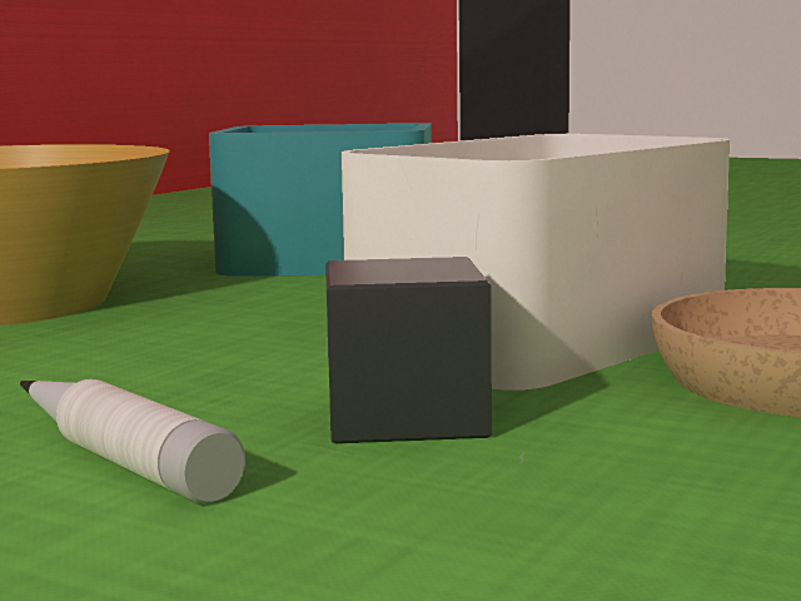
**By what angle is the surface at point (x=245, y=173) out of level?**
about 90°

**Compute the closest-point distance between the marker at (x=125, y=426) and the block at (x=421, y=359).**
about 3.8 cm

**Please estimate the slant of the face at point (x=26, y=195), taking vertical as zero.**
about 25°

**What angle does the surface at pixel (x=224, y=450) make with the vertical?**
about 0°

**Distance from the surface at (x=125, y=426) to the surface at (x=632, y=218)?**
about 19.1 cm

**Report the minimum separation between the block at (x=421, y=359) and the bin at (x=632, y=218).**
about 1.1 cm

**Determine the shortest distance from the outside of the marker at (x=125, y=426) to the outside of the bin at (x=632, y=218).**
about 10.7 cm

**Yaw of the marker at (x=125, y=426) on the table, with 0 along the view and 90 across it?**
about 41°

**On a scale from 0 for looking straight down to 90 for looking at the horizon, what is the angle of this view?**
about 79°

